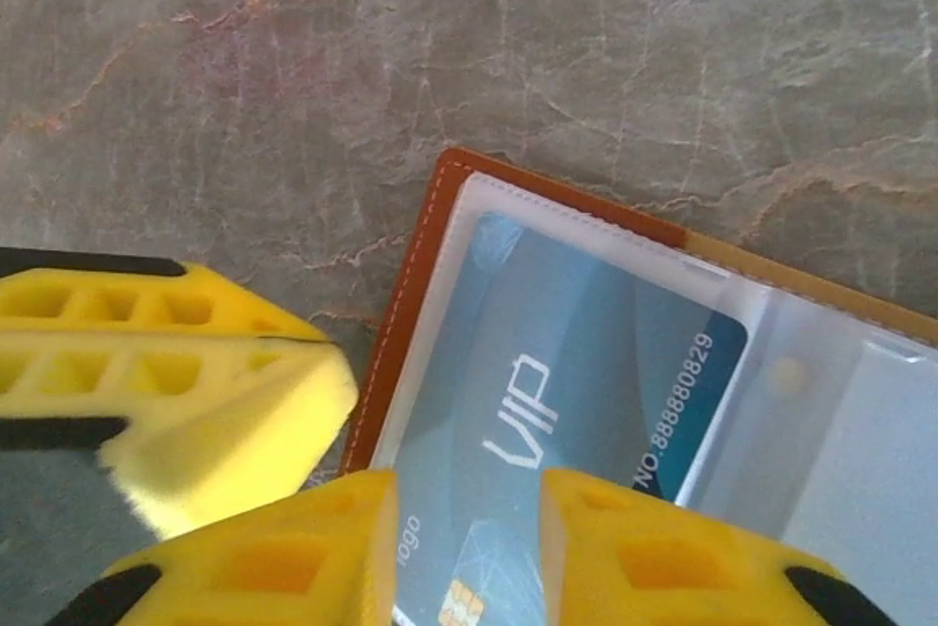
If you want to line up with the blue card at x=571, y=363, is it a left or a right move?
For the blue card at x=571, y=363, it's right.
Along the approach vector, what's the offset from the TCP to the blue card at x=571, y=363?
24 mm ahead.
Give the vertical distance between the gripper's pointing direction and the blue card at x=571, y=363 in the hand-mounted camera view.
Roughly 7 mm up.
